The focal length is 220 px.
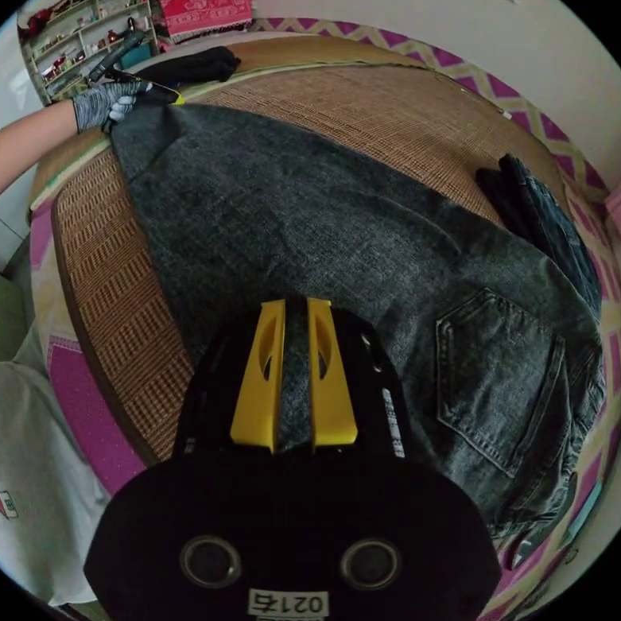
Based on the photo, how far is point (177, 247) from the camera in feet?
0.805

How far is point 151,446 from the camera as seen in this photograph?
0.180 meters

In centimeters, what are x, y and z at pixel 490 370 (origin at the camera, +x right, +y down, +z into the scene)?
(21.9, 7.4, 22.1)

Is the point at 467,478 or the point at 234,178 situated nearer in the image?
the point at 467,478

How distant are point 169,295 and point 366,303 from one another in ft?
0.752

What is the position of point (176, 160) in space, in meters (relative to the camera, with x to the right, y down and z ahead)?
(-0.232, -0.263, 0.300)

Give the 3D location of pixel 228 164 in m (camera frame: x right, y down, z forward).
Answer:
(-0.129, -0.233, 0.301)

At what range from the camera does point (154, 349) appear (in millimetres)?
215

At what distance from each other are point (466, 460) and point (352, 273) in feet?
0.857

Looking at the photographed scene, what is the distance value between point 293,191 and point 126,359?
0.308 meters

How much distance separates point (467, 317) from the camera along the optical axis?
25.2 centimetres

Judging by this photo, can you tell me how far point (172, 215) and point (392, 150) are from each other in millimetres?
408

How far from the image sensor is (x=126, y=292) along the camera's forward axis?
0.231m

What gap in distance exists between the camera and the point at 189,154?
30.7cm

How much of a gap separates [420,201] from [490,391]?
0.925 ft

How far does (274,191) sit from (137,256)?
21.3cm

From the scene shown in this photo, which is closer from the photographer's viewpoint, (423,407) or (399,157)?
(423,407)

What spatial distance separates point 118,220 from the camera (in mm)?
263

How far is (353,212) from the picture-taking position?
0.950 feet

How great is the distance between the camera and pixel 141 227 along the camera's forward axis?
0.848 feet
